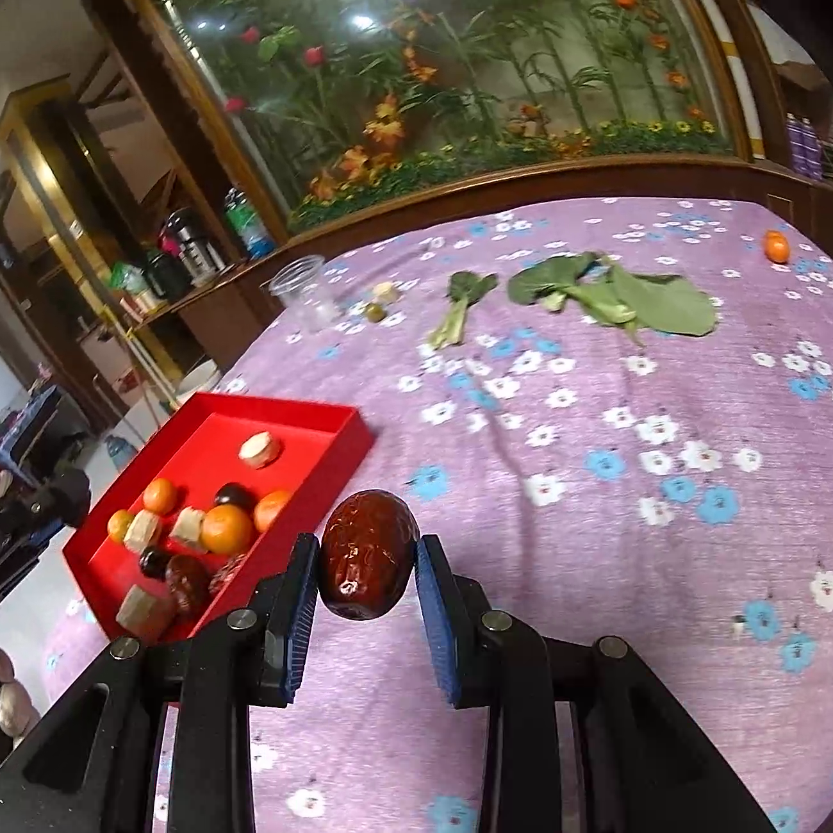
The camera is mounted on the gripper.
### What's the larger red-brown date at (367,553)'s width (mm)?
Somewhere near 28 mm.

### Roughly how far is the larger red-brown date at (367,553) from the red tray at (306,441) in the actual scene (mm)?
Around 218 mm.

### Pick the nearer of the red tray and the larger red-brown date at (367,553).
The larger red-brown date is closest.

